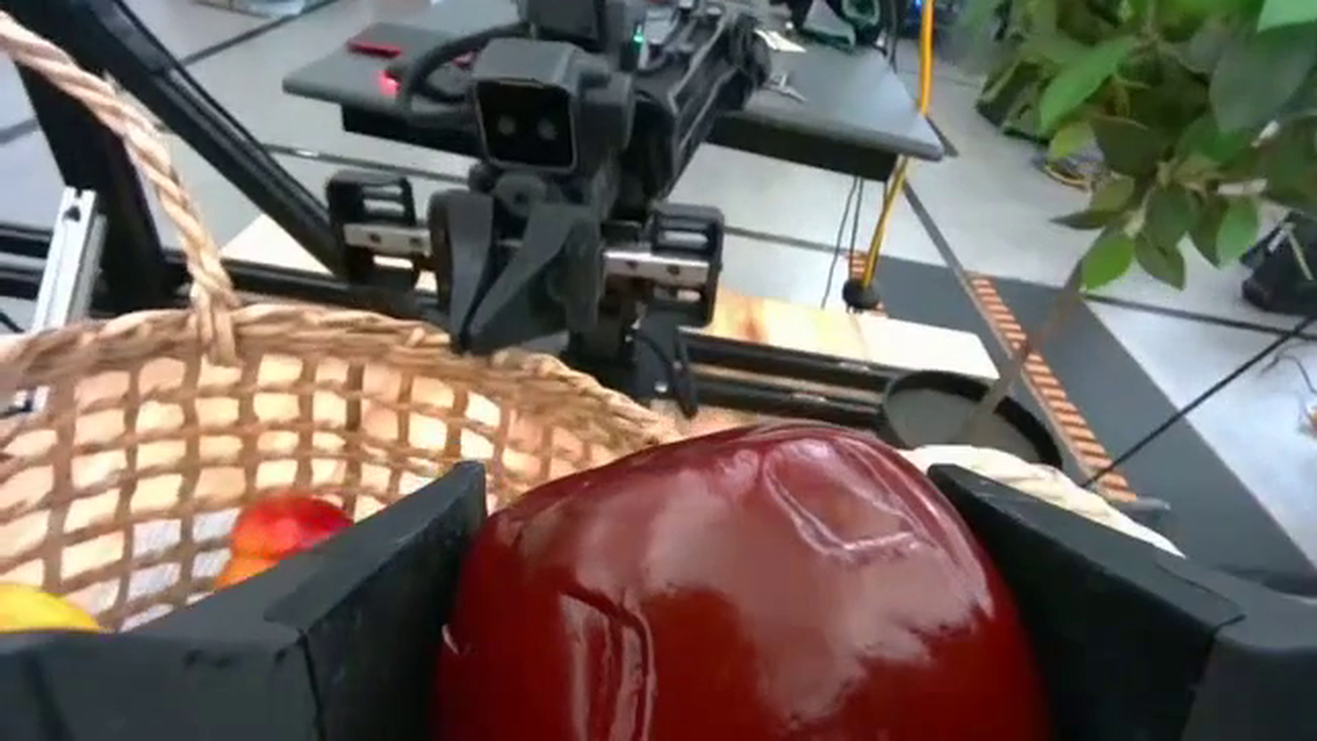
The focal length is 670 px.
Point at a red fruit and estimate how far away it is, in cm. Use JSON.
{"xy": [737, 587], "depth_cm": 7.2}
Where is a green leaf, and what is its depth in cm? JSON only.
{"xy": [1091, 71], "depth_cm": 29.2}
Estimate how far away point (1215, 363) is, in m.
2.547
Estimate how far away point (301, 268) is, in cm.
59.8
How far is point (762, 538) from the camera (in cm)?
7.5
